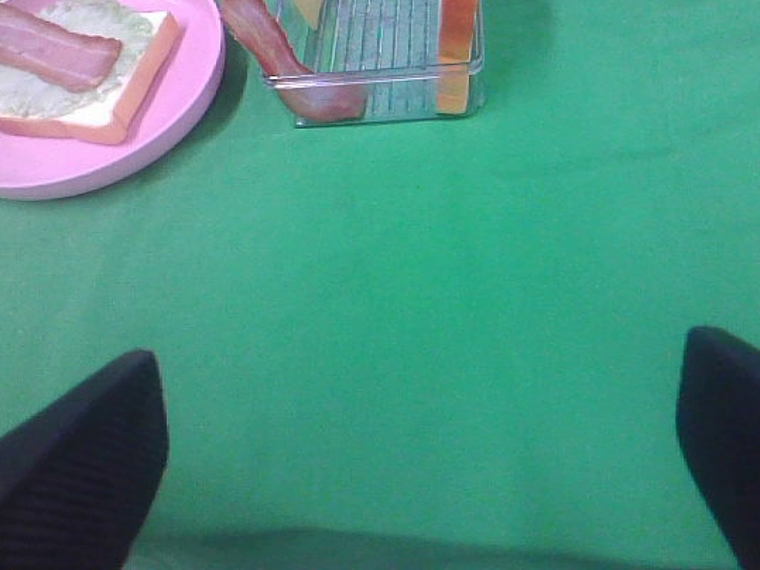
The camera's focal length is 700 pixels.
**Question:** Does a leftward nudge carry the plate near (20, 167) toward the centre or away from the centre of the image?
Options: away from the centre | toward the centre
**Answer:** away from the centre

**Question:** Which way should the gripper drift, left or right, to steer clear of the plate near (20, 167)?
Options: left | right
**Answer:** right

